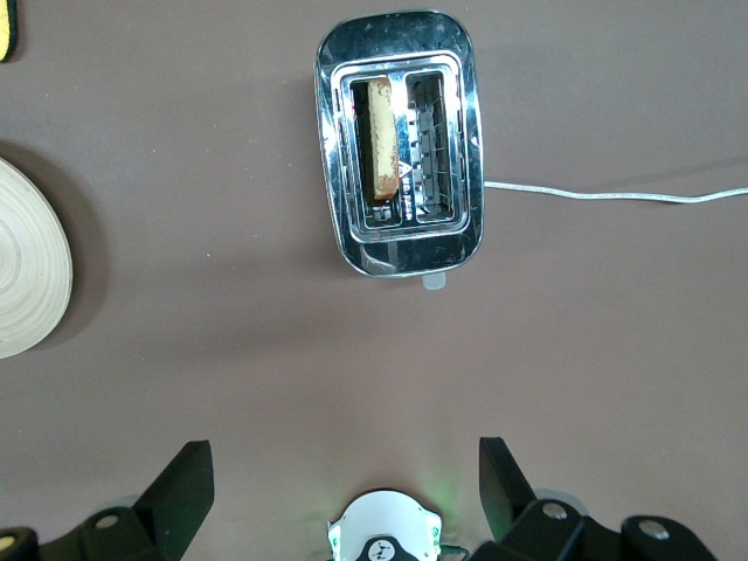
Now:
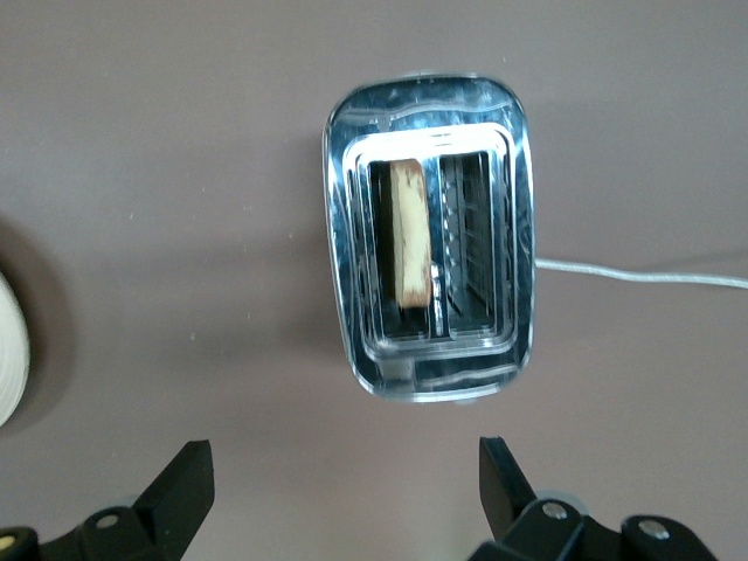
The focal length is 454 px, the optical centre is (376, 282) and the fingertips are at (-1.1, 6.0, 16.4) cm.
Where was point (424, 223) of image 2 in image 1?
[392, 122]
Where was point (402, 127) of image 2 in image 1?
[375, 52]
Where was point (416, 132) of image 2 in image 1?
[386, 56]
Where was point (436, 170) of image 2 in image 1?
[403, 86]
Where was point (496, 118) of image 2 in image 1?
[447, 44]
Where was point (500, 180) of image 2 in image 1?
[453, 96]
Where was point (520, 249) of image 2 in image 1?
[470, 149]
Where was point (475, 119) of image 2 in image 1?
[431, 45]
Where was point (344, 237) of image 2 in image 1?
[332, 142]
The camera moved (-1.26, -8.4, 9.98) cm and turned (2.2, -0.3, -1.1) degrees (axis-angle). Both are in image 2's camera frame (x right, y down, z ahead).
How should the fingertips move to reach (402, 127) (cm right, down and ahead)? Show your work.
Match in image 1: (375, 52)
Lens distortion: small
Without the rotation = (375, 52) rotated by (-2.2, 0.3, 1.1) degrees = (382, 74)
Disparity in y = 74 − 127 = -53 px
Pixels from centre = 74 − 282 = -208 px
Depth = (focal length × move down − pixels from centre × move ahead) ÷ disparity = (454 × (-8.4) − (-208) × 9.98) ÷ (-53) = (-3813.6 − (-2075.84)) ÷ (-53) = -1737.76 ÷ (-53) = 32.8 cm
Right of the camera = (x − centre x) × depth ÷ focal length = (402 − 376) × 32.8 ÷ 454 = 1.9 cm
Down from the camera = (y − centre y) × depth ÷ focal length = (127 − 282) × 32.8 ÷ 454 = -11.2 cm
Offset = (right, down, depth) − fingertips = (1.9, -11.2, 32.8) − (-1.1, 6.0, 16.4) = (3.0, -17.2, 16.4) cm
If I closed now, would that point be between the fingertips? no
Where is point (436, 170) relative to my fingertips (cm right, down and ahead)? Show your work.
Match in image 1: (403, 86)
Lens distortion: small
Without the rotation = (403, 86) rotated by (-2.2, 0.3, 1.1) degrees = (408, 107)
Disparity in y = 107 − 170 = -63 px
Pixels from centre = 107 − 282 = -175 px
Depth = (focal length × move down − pixels from centre × move ahead) ÷ disparity = (454 × (-8.4) − (-175) × 9.98) ÷ (-63) = (-3813.6 − (-1746.5)) ÷ (-63) = -2067.1 ÷ (-63) = 32.8 cm
Right of the camera = (x − centre x) × depth ÷ focal length = (436 − 376) × 32.8 ÷ 454 = 4.3 cm
Down from the camera = (y − centre y) × depth ÷ focal length = (170 − 282) × 32.8 ÷ 454 = -8.1 cm
Offset = (right, down, depth) − fingertips = (4.3, -8.1, 32.8) − (-1.1, 6.0, 16.4) = (5.4, -14.1, 16.4) cm
If I closed now, would that point be between the fingertips? no
